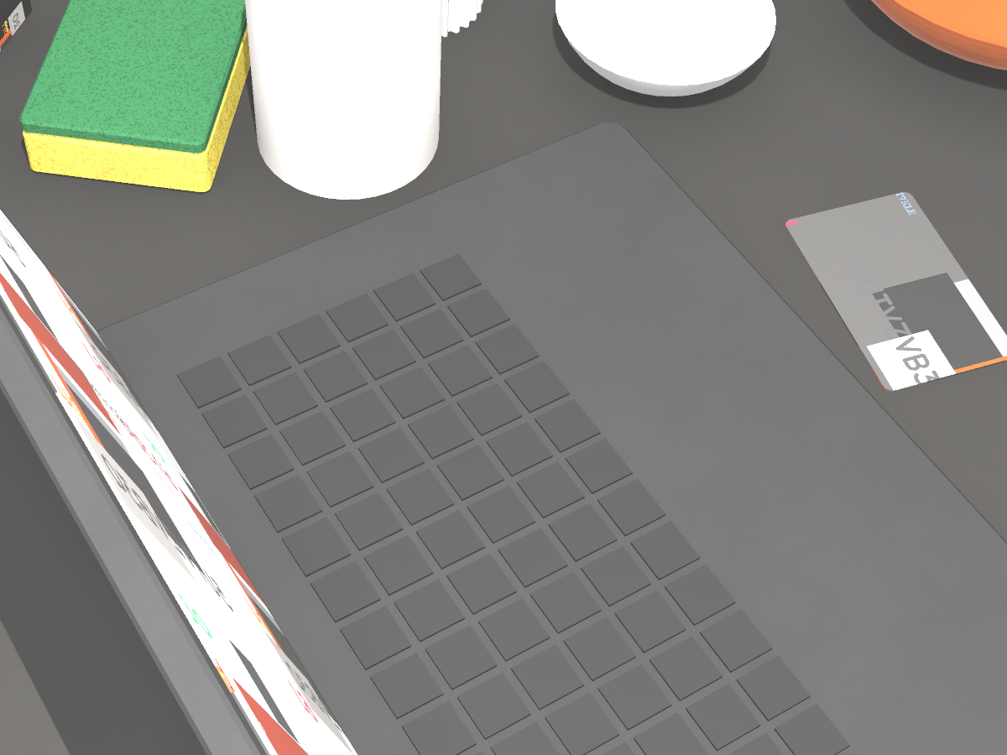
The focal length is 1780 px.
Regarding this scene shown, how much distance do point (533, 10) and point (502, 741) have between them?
13.47 inches

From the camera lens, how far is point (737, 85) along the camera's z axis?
0.72 meters

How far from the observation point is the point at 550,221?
655 mm

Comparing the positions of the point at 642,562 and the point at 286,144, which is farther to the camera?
the point at 286,144

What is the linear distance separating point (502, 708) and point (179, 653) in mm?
222

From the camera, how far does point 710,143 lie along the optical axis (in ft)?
2.30

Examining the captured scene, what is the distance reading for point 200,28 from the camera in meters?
0.69

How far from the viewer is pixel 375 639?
21.39 inches

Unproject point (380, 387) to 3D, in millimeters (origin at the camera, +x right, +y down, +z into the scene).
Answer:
(-42, 4, 604)

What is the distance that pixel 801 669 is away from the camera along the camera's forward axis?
0.55 meters

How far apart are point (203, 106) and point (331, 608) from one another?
21.3 cm

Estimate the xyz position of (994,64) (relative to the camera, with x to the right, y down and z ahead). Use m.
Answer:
(0.193, -0.123, 0.700)

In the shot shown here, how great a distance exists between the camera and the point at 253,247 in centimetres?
65.7

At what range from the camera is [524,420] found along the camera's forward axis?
0.60 meters

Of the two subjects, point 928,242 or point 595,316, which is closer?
point 595,316

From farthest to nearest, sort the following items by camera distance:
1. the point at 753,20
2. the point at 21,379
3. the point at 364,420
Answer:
the point at 753,20 > the point at 364,420 > the point at 21,379

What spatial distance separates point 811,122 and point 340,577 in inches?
11.22
